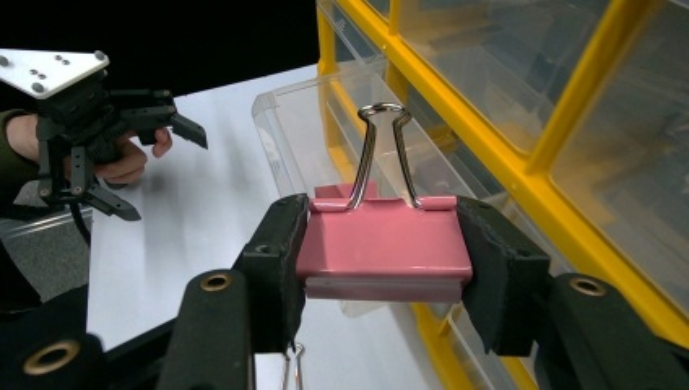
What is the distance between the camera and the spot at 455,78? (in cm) 16.7
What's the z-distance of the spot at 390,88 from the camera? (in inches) 9.2
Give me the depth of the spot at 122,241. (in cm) 38.4
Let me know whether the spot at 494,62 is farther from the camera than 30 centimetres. No.
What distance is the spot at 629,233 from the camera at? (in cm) 10.9
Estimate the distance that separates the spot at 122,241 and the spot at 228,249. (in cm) 12.1
